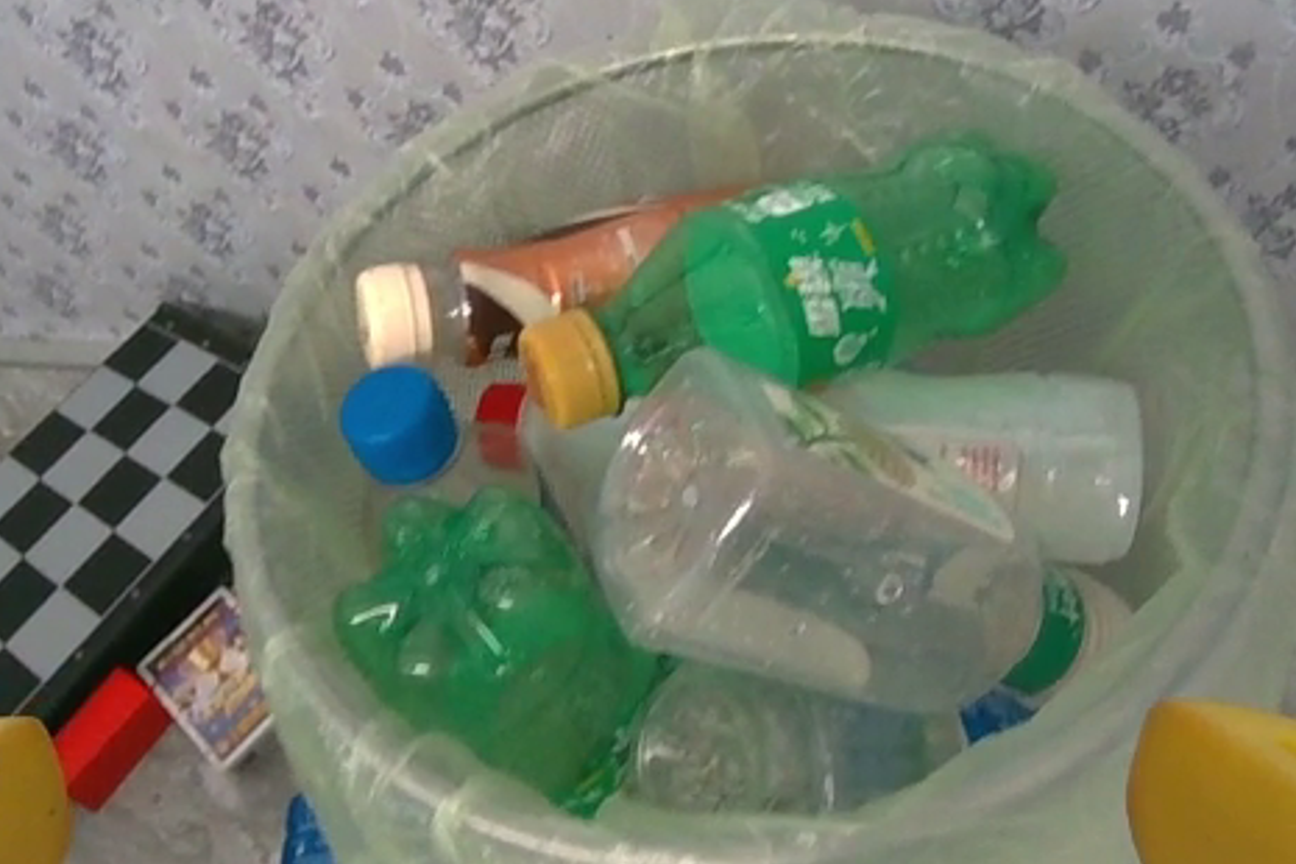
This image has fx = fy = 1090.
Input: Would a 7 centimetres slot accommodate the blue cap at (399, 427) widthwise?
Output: Yes
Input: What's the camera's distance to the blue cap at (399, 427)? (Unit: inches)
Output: 12 inches
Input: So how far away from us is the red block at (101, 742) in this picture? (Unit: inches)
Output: 21 inches
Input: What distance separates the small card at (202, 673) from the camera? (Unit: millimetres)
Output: 566 millimetres
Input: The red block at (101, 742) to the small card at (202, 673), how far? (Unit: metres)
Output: 0.06 metres
